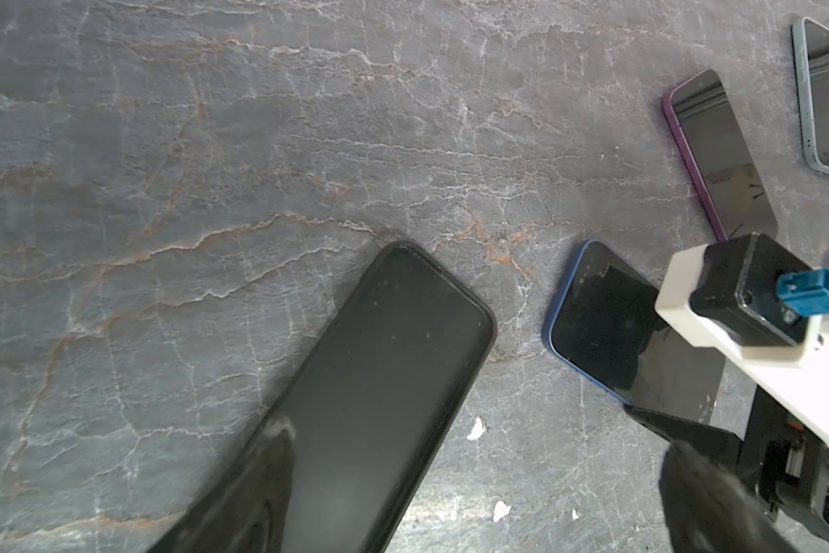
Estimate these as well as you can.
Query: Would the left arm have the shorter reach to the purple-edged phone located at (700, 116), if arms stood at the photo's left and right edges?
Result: no
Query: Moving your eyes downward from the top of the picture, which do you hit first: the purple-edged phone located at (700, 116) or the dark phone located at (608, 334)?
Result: the purple-edged phone
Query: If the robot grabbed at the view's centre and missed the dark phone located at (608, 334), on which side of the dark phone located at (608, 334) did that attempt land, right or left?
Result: left
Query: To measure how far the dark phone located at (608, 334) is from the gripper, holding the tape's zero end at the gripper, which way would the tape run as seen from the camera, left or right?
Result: right
